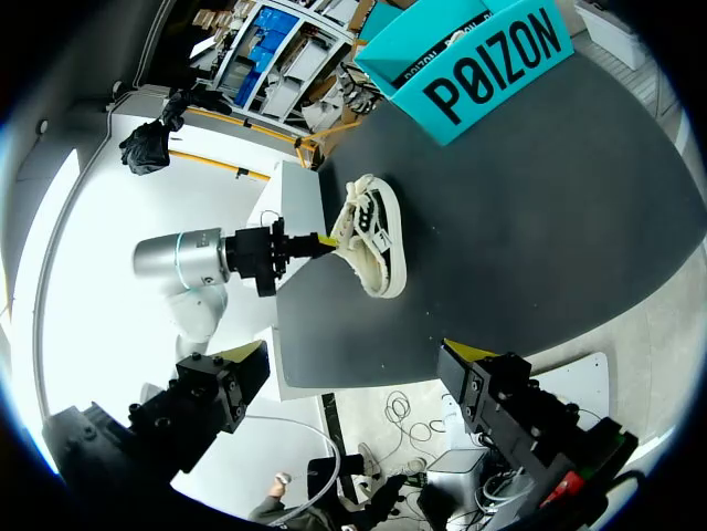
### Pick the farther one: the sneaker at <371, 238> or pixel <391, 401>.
pixel <391, 401>

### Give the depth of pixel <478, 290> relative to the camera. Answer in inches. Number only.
12.0

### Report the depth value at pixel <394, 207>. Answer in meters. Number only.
0.441

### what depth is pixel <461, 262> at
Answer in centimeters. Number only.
33.5

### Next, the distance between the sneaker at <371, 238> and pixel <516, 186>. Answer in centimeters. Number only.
25.3

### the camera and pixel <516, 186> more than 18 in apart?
no

